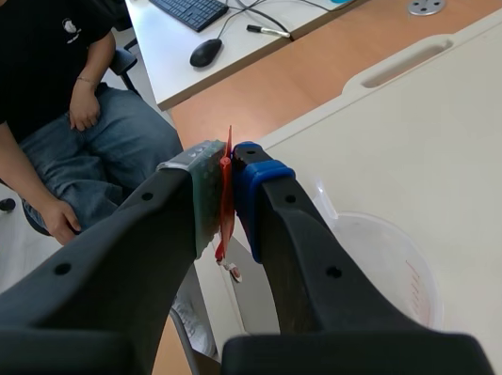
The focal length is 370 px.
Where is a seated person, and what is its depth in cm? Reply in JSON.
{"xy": [40, 64], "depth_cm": 100.8}
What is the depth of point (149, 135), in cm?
111.2
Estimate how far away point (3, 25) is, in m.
0.921
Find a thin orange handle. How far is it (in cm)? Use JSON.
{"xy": [227, 206], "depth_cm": 12.5}
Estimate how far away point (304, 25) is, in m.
0.859
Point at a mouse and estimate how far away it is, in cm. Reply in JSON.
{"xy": [205, 53], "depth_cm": 88.1}
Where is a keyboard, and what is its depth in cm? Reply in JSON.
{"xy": [189, 5], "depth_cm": 109.9}
